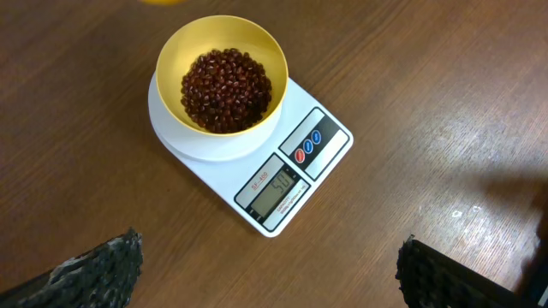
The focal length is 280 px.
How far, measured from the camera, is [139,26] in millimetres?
350

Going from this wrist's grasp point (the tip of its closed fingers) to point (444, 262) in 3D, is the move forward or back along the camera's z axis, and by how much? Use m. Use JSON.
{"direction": "back", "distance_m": 0.019}

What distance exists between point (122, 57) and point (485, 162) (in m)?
0.473

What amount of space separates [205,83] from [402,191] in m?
0.257

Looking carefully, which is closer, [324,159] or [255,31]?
[255,31]

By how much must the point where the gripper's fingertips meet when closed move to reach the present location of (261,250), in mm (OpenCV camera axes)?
(-13, 72, 212)

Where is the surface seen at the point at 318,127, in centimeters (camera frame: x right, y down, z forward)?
(5.1, -3.1, 31.9)

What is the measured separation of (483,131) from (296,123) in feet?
0.816

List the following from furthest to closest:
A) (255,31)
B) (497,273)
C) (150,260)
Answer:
(497,273)
(150,260)
(255,31)

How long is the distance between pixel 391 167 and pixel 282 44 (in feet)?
0.681

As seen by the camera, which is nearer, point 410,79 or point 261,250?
point 261,250

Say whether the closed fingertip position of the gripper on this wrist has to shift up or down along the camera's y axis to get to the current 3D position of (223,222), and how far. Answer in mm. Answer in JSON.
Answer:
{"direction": "down", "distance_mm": 43}

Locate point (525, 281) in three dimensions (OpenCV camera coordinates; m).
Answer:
(0.294, 0.149, 0.323)

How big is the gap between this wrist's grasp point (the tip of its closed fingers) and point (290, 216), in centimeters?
21.1

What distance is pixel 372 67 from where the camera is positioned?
1.189 feet

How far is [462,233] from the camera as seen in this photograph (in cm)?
32.8

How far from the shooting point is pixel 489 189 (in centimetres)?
34.1

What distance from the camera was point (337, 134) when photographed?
0.321m

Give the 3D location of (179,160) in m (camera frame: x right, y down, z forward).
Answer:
(-0.102, 0.006, 0.299)

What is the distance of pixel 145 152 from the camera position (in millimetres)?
319

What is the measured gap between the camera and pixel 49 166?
1.013 feet

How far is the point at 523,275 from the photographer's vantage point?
324mm

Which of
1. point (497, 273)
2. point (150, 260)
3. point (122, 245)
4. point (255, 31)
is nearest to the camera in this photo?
point (122, 245)

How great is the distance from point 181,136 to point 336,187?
0.603ft

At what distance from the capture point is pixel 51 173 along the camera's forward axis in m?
0.307

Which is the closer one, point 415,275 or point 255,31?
point 415,275

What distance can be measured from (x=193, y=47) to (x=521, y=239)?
17.25 inches
